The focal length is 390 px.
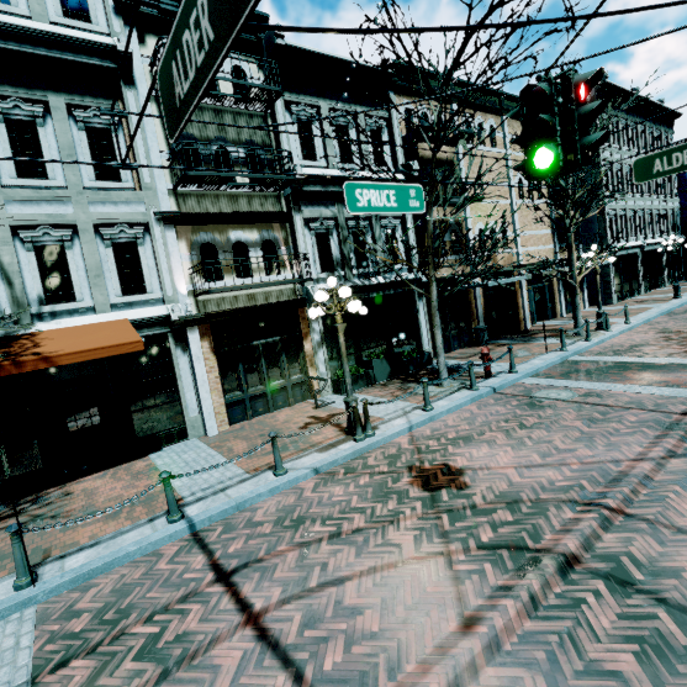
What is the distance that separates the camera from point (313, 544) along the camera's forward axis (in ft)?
18.3

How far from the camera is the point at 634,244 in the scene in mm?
26891

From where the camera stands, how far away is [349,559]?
5.16 m

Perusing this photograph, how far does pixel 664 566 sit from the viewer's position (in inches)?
171

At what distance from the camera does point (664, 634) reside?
11.8 ft

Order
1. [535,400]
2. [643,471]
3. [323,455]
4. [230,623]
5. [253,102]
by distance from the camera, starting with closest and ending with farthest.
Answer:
[230,623] → [643,471] → [323,455] → [535,400] → [253,102]

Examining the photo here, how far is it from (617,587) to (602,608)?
37 cm

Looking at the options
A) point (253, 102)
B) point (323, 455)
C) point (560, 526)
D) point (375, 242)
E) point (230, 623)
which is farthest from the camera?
point (375, 242)

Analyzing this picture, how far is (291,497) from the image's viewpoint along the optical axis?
703 cm

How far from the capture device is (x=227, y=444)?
1003cm

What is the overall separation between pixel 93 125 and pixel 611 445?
538 inches

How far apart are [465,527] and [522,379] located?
25.6 feet

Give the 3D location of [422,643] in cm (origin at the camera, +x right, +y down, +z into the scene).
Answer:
(74, 285, 383)

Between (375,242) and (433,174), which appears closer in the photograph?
(433,174)

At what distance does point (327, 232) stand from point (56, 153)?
7.79 metres

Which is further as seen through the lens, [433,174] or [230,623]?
[433,174]

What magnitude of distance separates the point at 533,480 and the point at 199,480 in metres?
6.21

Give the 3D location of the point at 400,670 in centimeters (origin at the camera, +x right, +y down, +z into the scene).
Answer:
(50, 292, 359)

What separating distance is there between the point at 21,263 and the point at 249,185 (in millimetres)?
6029

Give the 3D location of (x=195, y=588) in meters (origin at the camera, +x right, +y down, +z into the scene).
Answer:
(-1.90, 3.12, 5.03)

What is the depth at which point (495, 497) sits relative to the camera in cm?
609

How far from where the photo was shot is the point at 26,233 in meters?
8.75

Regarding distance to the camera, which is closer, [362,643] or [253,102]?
[362,643]
